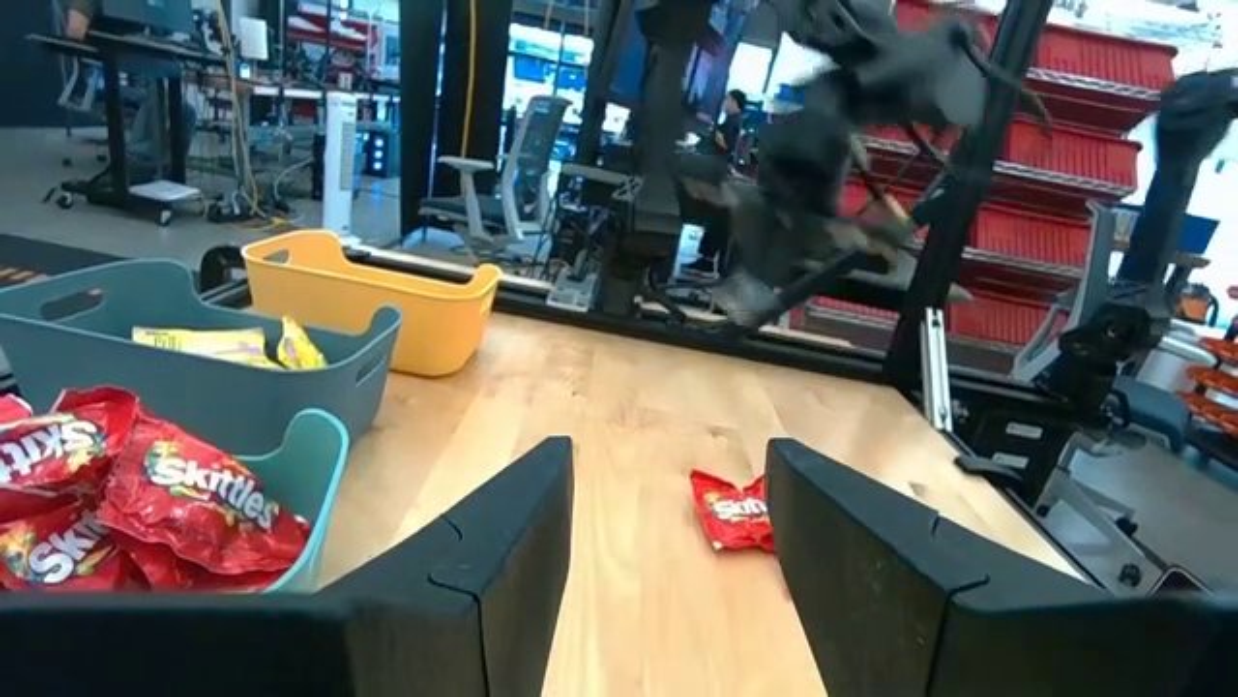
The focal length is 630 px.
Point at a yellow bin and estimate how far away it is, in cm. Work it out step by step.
Pixel: (312, 287)
Edge pixels: (248, 277), (485, 326)
Size in the image = √((485 − 248)² + (326 − 277)²) = 242 px
True size ≈ 19.4 cm
Depth = focal length × true size / size in the image = 630 × 19.4 / 242 = 50.5 cm
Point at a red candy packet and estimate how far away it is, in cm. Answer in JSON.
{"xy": [732, 514], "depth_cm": 41.5}
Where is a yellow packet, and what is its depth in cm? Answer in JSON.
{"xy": [298, 355], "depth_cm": 40.8}
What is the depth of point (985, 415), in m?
0.800
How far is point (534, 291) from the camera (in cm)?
80.9
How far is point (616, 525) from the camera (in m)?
0.403
